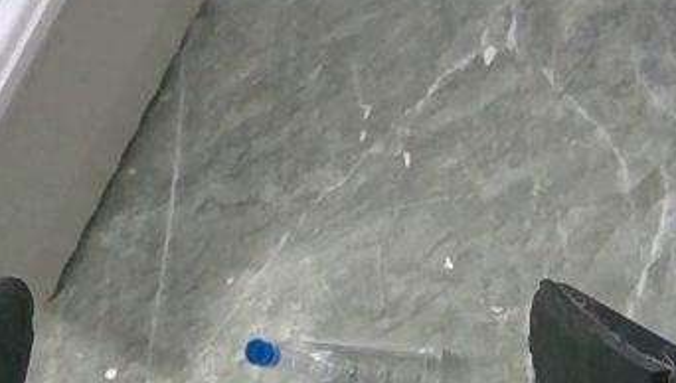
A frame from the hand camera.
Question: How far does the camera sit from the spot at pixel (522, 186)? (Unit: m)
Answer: About 0.470 metres

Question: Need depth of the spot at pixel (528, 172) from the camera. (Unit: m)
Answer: About 0.470 metres

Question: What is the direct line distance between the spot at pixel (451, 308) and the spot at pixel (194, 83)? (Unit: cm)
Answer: About 22.9 centimetres

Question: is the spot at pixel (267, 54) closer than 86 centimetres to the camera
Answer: Yes

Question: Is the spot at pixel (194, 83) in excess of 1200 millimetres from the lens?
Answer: No

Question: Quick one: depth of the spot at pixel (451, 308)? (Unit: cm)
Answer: About 46.6 centimetres

